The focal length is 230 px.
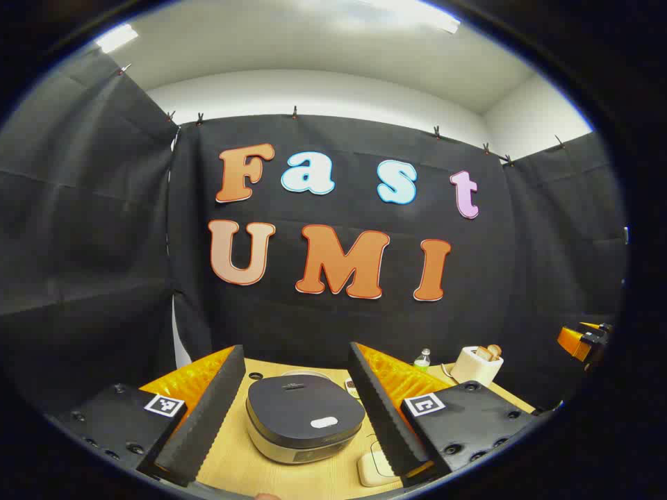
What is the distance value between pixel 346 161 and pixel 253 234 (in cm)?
52.8

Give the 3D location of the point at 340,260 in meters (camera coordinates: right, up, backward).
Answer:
(0.026, -0.044, -0.853)

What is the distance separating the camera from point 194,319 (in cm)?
89.2

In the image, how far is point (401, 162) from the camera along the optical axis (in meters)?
0.894

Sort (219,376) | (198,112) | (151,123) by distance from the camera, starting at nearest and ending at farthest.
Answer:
1. (219,376)
2. (151,123)
3. (198,112)

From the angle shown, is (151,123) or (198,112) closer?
(151,123)

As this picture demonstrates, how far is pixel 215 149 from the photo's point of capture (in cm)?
84.6

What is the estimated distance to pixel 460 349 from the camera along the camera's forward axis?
844mm

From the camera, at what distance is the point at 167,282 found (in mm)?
797

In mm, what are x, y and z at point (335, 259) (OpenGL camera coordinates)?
(10, -41, -852)

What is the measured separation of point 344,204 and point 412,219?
29.5cm

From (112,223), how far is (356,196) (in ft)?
3.107

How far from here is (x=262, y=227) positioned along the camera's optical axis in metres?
0.858

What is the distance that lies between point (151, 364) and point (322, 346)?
0.799m

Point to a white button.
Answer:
(324, 421)

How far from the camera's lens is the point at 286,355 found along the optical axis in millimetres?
846

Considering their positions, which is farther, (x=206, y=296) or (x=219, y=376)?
(x=206, y=296)

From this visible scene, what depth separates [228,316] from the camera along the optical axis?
2.850 feet
